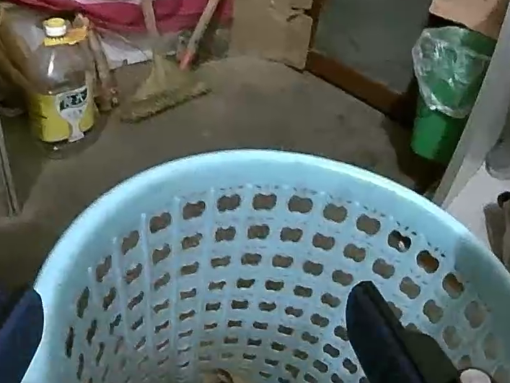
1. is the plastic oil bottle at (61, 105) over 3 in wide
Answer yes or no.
Yes.
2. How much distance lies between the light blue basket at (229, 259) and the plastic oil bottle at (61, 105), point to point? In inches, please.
Roughly 32.0 in in a straight line.
